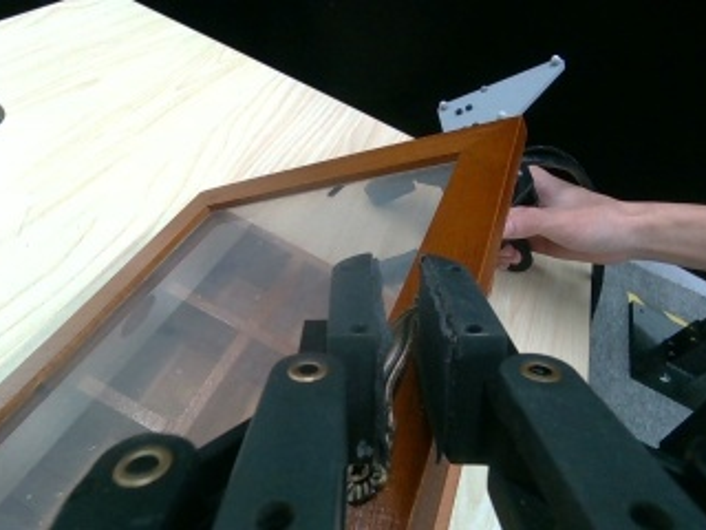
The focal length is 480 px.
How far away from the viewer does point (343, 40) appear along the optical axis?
769 millimetres

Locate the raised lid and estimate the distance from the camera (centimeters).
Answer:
[215,288], 26.0 centimeters

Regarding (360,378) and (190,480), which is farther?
(360,378)

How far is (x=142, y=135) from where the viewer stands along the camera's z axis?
405mm

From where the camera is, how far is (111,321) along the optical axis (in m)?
0.257

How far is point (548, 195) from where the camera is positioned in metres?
0.365

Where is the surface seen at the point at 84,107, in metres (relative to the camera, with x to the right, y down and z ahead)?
(-0.229, -0.135, 0.405)

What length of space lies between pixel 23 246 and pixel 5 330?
0.063m

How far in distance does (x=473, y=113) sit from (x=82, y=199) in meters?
0.283

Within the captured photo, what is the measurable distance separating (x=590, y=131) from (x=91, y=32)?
643 mm

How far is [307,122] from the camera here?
48.9 centimetres

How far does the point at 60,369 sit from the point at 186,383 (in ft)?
0.233

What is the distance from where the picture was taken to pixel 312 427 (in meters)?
0.061

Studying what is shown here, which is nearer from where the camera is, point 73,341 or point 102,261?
point 73,341

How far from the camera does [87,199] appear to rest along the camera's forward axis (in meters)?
0.346

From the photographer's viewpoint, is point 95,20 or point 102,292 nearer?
point 102,292

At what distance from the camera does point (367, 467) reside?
0.084 meters

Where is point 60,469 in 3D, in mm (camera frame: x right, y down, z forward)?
(-119, 83, 193)
